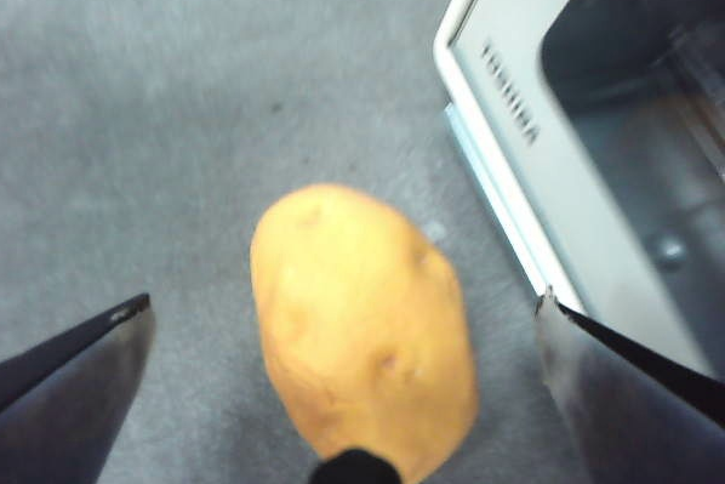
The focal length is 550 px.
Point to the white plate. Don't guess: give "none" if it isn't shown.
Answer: none
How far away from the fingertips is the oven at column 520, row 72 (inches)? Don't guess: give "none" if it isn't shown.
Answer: about 4 inches
